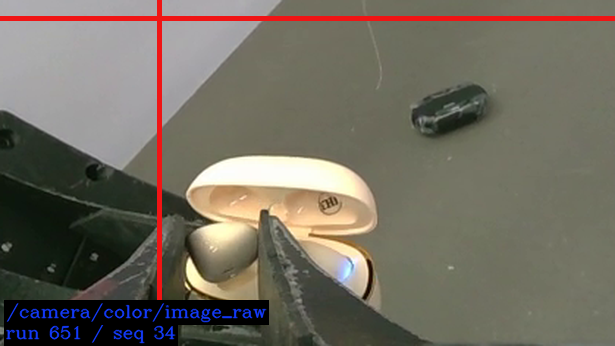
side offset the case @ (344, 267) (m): right by 0.032
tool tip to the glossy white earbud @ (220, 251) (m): 0.006
